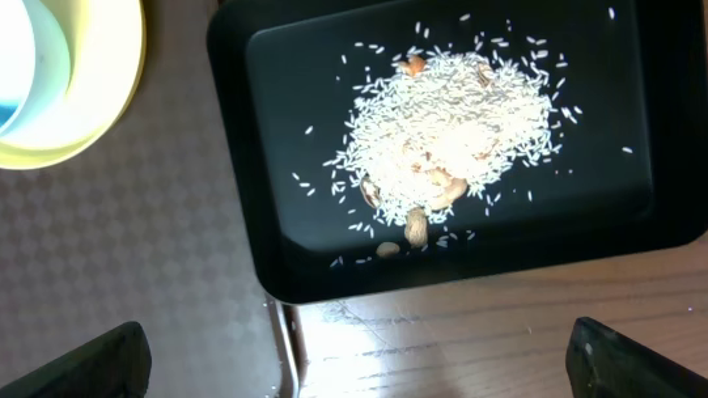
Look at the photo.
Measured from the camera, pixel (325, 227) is 29.5 centimeters away.
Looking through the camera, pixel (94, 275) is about 31.3 centimeters away.
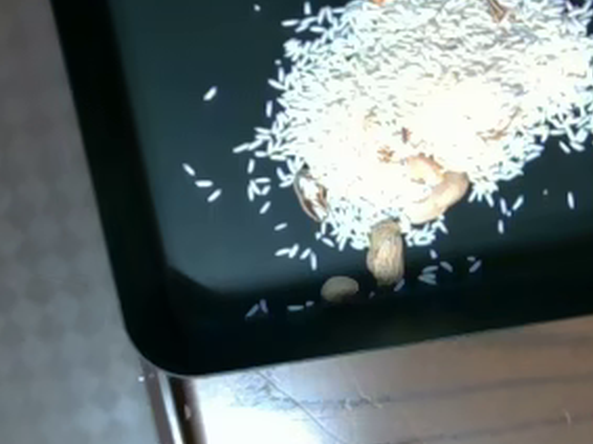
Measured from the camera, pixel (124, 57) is 28.1 centimeters away.
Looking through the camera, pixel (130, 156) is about 28.1 centimeters away.
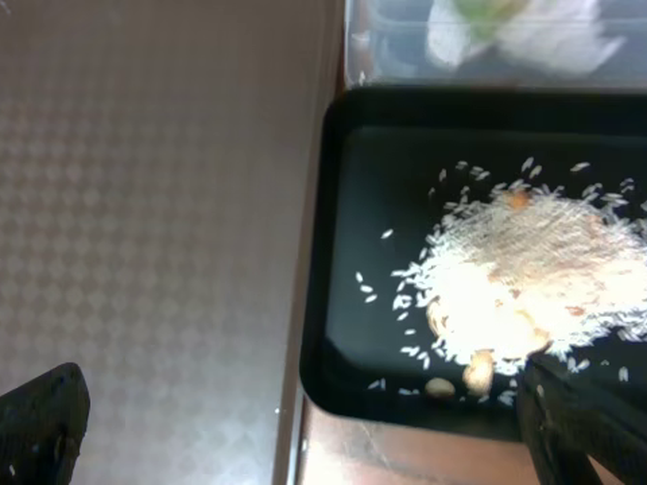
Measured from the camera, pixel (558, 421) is 8.0 centimeters away.
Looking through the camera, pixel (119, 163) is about 30.4 centimeters away.
